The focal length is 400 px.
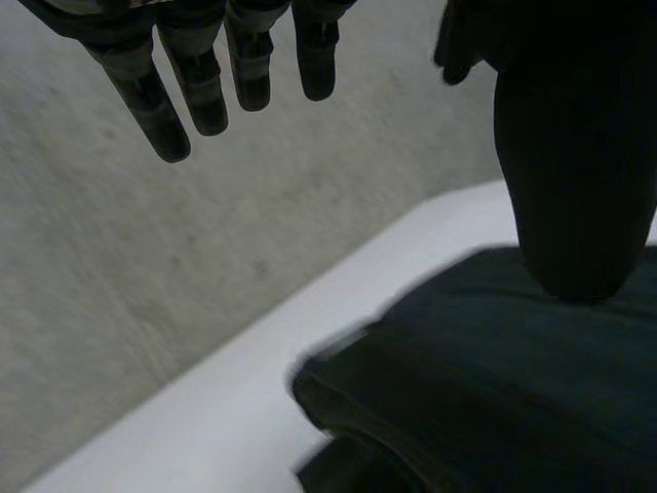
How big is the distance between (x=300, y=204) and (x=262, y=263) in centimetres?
13.1

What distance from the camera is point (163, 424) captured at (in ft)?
1.594

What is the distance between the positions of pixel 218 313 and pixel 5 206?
306 mm

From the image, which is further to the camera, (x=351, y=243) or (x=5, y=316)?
(x=351, y=243)

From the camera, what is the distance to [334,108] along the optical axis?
2.592 ft

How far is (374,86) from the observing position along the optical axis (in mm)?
852

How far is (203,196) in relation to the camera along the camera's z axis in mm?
634

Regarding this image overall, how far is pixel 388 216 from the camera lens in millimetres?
847

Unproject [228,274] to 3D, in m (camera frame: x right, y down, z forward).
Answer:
(-0.162, 0.040, 0.645)

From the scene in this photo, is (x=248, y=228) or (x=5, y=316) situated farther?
(x=248, y=228)

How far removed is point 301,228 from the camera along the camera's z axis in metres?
0.728

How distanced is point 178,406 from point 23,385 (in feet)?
0.614

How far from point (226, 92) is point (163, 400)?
0.484 metres

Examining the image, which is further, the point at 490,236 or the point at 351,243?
the point at 351,243

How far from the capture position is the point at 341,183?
2.576 feet

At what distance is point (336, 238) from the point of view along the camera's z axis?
76.8 cm

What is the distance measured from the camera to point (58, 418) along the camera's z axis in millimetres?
506

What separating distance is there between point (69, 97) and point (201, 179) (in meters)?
0.203

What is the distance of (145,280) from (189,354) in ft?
0.419

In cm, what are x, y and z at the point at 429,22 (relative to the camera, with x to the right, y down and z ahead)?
(24.0, -54.7, 96.0)

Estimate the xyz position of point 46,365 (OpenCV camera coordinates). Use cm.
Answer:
(-35.8, 14.6, 50.5)
